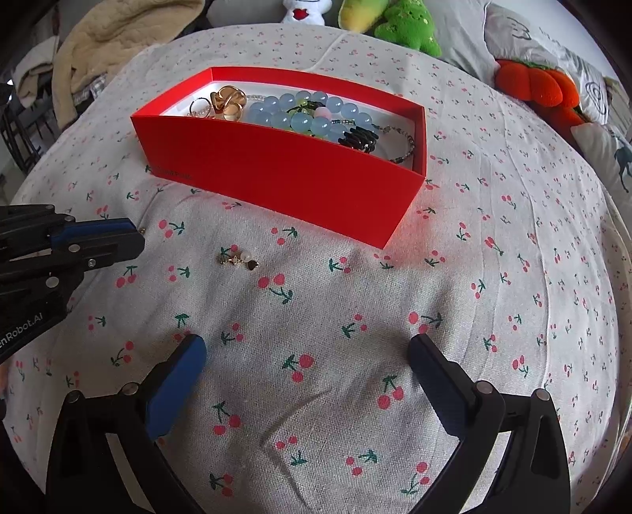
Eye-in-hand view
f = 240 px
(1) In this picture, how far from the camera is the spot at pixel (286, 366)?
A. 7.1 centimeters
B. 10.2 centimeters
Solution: B
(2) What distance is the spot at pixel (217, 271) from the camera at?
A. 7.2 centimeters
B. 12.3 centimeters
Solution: B
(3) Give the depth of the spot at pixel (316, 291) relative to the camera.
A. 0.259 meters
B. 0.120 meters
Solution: B
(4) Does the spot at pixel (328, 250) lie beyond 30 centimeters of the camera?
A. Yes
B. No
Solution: B
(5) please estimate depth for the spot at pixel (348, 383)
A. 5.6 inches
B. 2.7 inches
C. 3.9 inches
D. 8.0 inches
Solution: C
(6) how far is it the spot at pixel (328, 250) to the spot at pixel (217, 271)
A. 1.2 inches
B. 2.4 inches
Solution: B
